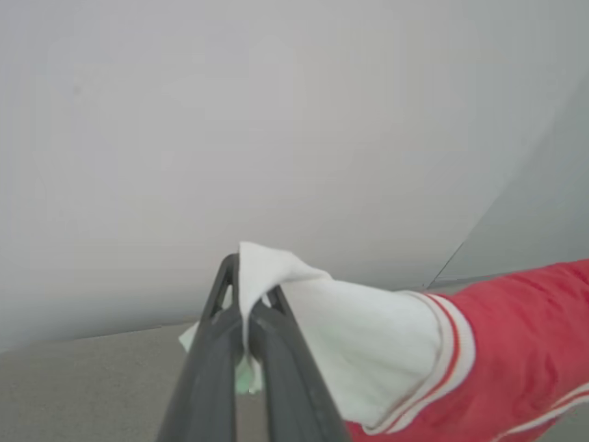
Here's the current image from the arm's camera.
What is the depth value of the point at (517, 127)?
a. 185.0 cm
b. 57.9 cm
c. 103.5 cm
b
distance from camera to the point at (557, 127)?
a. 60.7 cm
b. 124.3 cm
a
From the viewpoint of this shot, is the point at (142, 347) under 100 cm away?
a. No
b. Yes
b
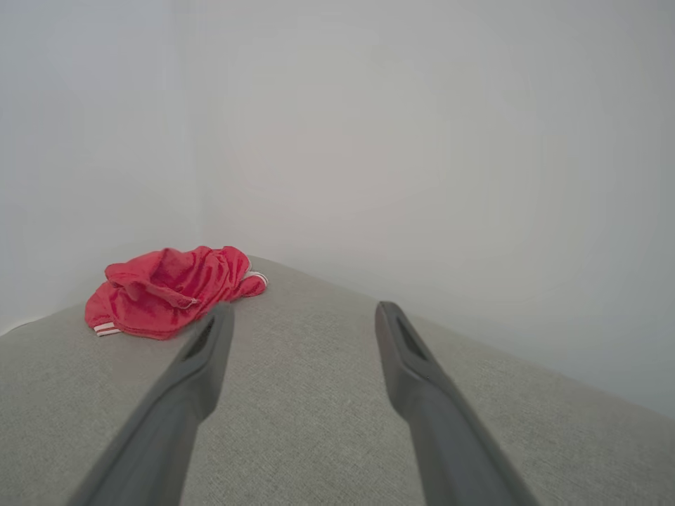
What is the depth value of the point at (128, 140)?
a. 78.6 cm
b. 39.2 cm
a
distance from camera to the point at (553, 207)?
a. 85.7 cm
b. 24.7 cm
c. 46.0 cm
c
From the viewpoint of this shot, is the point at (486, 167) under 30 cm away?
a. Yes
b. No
b
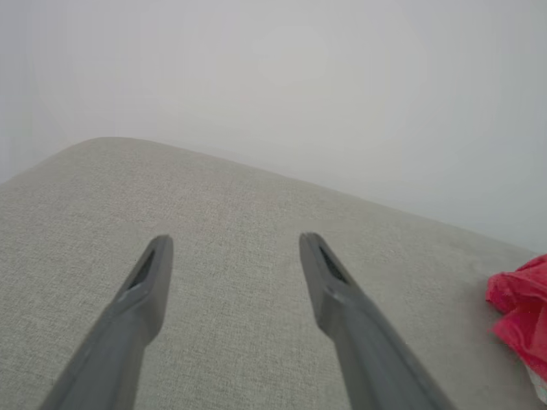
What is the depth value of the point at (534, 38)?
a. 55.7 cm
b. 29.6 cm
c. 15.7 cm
a
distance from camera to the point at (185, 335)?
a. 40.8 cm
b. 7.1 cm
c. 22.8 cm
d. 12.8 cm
c
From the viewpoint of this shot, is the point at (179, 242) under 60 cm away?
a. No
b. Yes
b
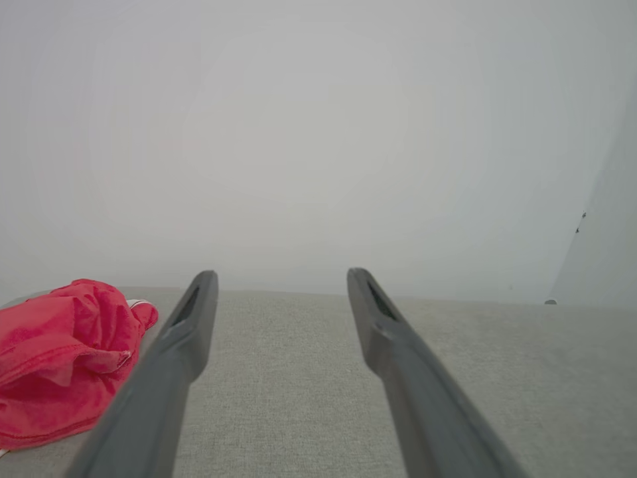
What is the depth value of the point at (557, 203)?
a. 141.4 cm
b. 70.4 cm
b
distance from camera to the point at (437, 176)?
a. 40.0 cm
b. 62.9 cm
b
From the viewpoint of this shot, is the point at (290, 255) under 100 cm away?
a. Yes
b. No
a
